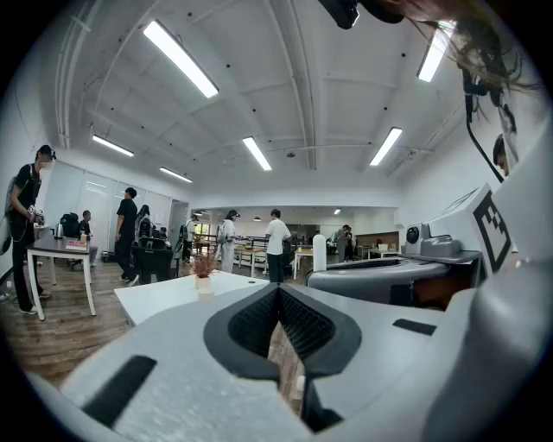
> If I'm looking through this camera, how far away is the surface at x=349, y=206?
3.64 m
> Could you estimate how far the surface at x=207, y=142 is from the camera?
3.25 m
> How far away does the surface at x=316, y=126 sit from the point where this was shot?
2.25 m
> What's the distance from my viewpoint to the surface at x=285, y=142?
3.16 m
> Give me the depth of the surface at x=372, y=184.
3.46 m
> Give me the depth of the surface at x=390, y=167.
3.15 m
